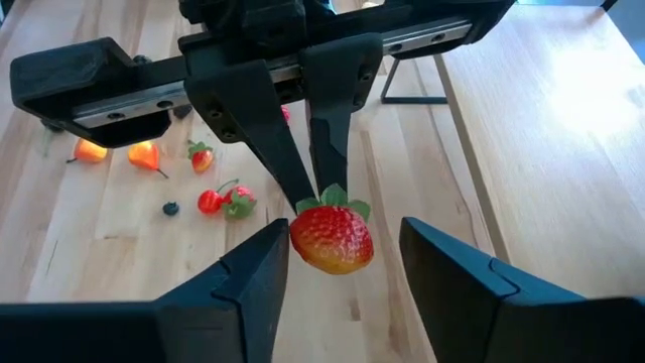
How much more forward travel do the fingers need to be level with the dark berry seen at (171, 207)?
Approximately 216 millimeters
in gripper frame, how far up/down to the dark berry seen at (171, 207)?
Down 90 millimeters
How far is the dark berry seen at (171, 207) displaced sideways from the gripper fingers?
Left 165 millimeters
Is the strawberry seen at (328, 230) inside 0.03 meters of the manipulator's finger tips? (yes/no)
Yes
